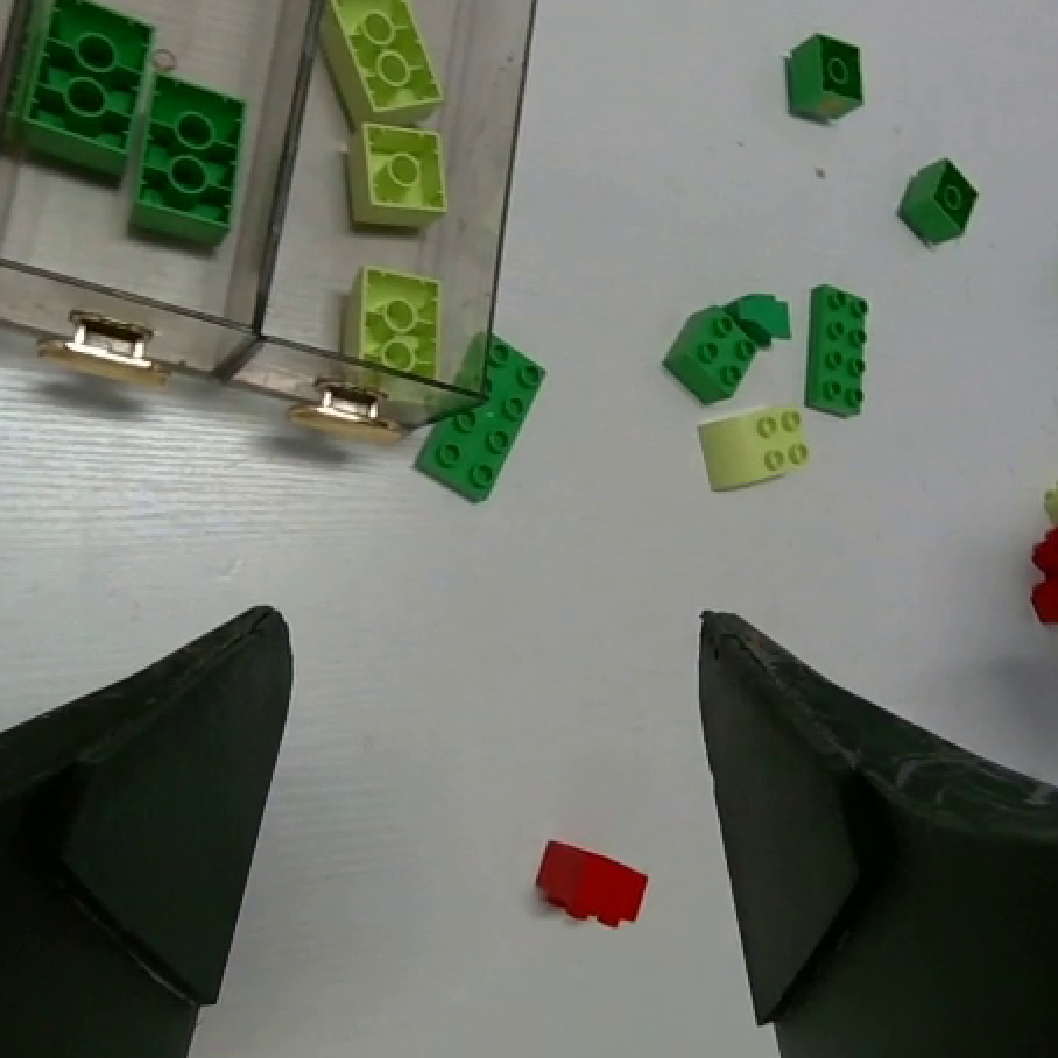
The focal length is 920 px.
To avoid crossing, the arm entering from the image's right edge should take which object, the red lego near <590, 886> or the yellow-green lego near <751, 448>?
(A) the red lego (B) the yellow-green lego

B

To drag the yellow-green lego near <751, 448> away from the red lego near <590, 886>, should I pull it rightward in the picture?
(A) no (B) yes

B

Trimming the image upward from its lower edge, which of the red lego near <590, 886> or the green brick near <464, 450> is the last to be trimmed off?
(A) the green brick (B) the red lego

A

